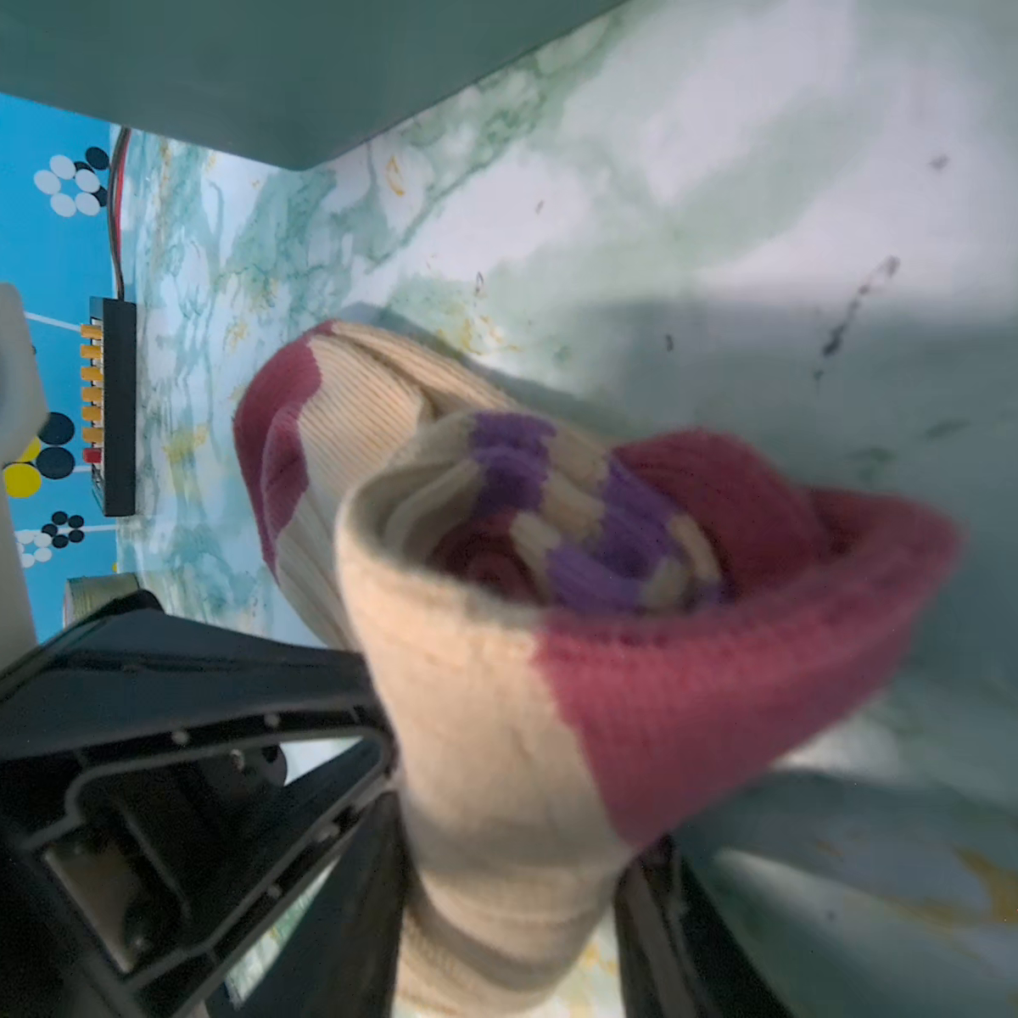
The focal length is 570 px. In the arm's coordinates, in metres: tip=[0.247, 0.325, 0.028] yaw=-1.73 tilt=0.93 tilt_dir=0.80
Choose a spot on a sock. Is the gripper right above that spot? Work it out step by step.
Sock: at (353, 387)
Going straight down, the gripper lands at: (574, 783)
Gap right in the image: about -0.057 m
Gap up in the image: about 0.076 m
Image right, in the arm's axes = (cos(yaw), sin(yaw)) = (cos(-1.73), sin(-1.73)) = (-0.159, -0.987)
Image up, in the arm's axes = (-sin(yaw), cos(yaw)) = (0.987, -0.159)
Move = gap right * image right + gap up * image up = -0.057 * (-0.159, -0.987) + 0.076 * (0.987, -0.159) = (0.084, 0.044) m
Goal = tip + move = (0.247, 0.325) + (0.084, 0.044) = (0.331, 0.369) m
Length of the move = sqrt(0.084^2 + 0.044^2) = 0.095 m
Lined up (within 0.02 m)? 0.095 >= 0.02, so no
